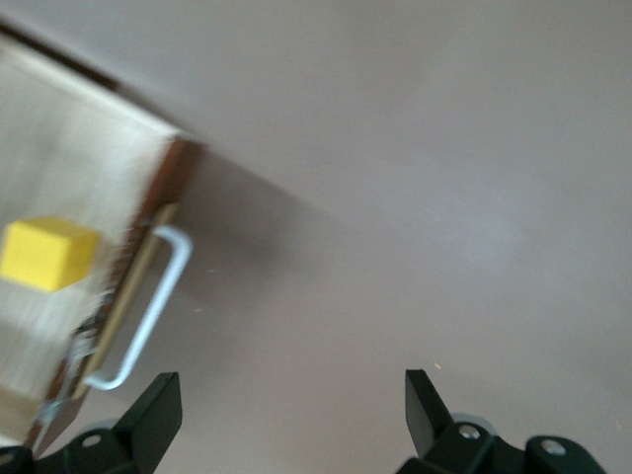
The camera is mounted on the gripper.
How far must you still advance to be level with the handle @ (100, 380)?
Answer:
18.0 cm ahead.
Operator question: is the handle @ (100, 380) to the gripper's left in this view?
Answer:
yes
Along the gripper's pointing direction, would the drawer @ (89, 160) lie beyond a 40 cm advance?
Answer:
no
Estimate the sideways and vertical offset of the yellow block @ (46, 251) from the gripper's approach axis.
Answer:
It's 21.2 cm left and 3.2 cm up in the gripper's frame.
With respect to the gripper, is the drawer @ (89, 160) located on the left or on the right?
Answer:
Left, as far as I can tell.
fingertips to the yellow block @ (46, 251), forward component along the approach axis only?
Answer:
Around 15.5 cm forward.
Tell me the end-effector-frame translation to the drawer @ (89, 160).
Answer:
In the tool frame, the offset from the fingertips to the drawer @ (89, 160) is 19.9 cm left, 11.0 cm up and 20.3 cm forward.
